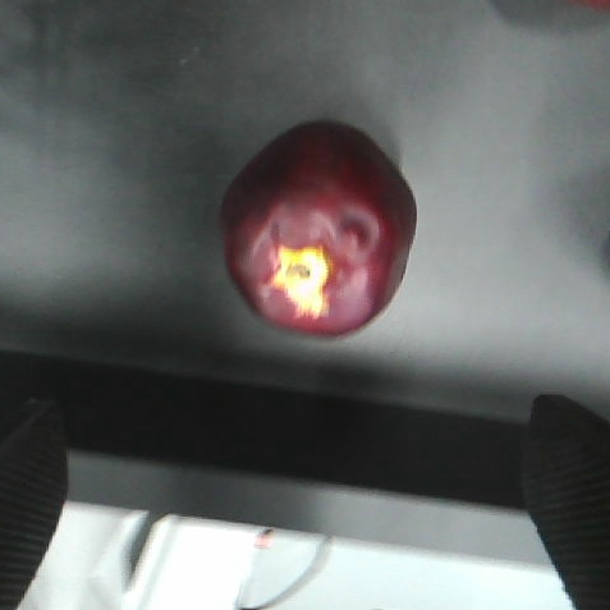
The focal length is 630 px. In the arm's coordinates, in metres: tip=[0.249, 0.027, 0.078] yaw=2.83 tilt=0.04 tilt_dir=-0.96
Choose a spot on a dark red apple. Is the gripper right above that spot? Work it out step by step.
Dark red apple: at (319, 214)
Going straight down, the gripper lands at: (301, 278)
Offset right in the image: about 0.005 m
Offset up in the image: about 0.021 m
Image right, in the arm's axes = (cos(yaw), sin(yaw)) = (cos(2.83), sin(2.83)) = (-0.952, 0.307)
Image up, in the arm's axes = (-sin(yaw), cos(yaw)) = (-0.307, -0.952)
Move = offset right * image right + offset up * image up = 0.005 * (-0.952, 0.307) + 0.021 * (-0.307, -0.952) = (-0.011, -0.018) m
Target = tip + move = (0.249, 0.027) + (-0.011, -0.018) = (0.238, 0.009) m
Length of the move = sqrt((-0.011)^2 + (-0.018)^2) = 0.021 m
Lined up (within 0.02 m)? 0.021 >= 0.02, so no
